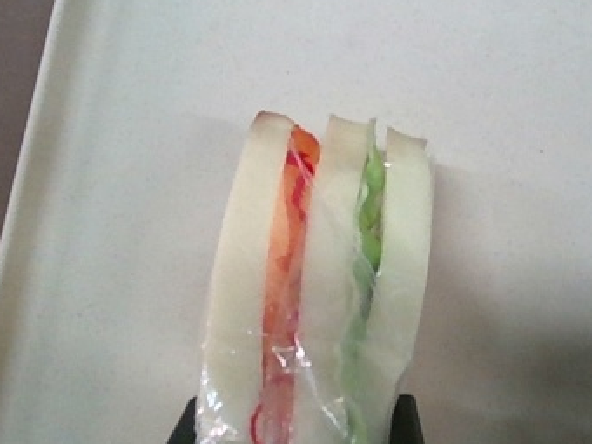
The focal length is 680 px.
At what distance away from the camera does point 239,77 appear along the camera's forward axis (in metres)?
0.213

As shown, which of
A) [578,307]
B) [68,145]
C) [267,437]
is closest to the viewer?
[267,437]

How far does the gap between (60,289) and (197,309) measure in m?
0.048

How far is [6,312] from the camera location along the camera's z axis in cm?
23.2

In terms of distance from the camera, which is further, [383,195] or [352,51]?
[352,51]

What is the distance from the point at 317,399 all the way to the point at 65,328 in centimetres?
13.8

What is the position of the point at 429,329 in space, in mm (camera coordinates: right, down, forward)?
(41, 33, 208)

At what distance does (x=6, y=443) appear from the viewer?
0.798 ft

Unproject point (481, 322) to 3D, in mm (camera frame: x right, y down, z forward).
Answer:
(57, 31, 204)

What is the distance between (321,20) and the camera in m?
0.206

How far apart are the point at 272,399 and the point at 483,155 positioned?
10.9 cm

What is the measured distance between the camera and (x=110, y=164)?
226 millimetres

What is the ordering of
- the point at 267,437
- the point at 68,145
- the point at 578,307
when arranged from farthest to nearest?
the point at 68,145 → the point at 578,307 → the point at 267,437

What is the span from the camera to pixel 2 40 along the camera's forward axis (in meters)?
0.234

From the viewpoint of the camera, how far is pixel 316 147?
0.497 ft

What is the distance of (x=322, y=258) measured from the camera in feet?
0.442

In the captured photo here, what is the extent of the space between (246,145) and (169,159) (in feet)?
0.251

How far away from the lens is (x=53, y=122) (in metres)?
0.223

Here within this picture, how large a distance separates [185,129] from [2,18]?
0.253 ft

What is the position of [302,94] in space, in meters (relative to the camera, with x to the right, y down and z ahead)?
(0.002, -0.040, 0.210)

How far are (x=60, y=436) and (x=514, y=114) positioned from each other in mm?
184

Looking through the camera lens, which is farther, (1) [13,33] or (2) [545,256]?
(1) [13,33]
